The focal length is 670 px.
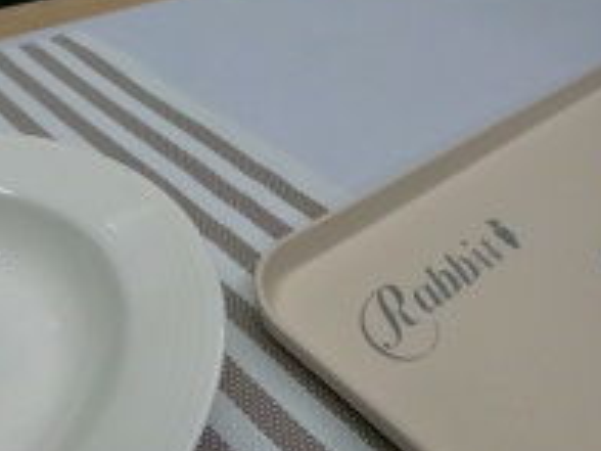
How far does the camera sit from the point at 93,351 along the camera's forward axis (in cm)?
21.2

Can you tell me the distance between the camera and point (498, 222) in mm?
312

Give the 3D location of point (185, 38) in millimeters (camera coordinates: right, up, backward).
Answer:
(-78, 127, -441)

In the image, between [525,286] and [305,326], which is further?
[525,286]

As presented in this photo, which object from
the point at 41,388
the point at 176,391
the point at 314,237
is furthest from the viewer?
the point at 314,237

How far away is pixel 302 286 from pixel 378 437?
67 mm

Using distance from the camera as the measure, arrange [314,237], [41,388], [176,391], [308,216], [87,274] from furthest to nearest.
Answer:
1. [308,216]
2. [314,237]
3. [87,274]
4. [41,388]
5. [176,391]

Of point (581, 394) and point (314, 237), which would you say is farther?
point (314, 237)

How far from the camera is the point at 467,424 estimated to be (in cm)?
22.5

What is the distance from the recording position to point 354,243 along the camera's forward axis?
28.8 cm

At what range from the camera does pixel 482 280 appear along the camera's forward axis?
28.0cm

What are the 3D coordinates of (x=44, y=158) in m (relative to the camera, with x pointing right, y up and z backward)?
(-0.103, 0.027, -0.261)

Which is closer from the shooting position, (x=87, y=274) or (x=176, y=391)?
(x=176, y=391)

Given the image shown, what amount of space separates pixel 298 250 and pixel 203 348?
8.4 centimetres

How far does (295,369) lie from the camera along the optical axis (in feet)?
0.777

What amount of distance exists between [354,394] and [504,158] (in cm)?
18.5

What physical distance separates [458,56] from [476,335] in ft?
0.867

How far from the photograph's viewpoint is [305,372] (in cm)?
23.6

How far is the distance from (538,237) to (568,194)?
0.143 ft

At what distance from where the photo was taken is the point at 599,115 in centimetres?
40.6

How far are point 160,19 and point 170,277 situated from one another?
0.298 m

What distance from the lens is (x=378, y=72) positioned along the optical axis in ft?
1.423

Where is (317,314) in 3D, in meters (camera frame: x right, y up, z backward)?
(0.006, -0.033, -0.254)
